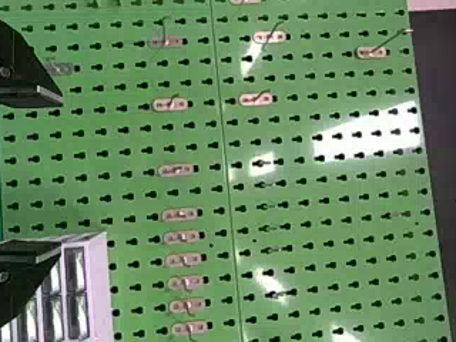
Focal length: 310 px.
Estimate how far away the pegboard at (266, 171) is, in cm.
71.5
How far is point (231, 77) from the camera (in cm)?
71.8
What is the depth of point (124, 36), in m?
0.705
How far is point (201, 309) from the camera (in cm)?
67.3
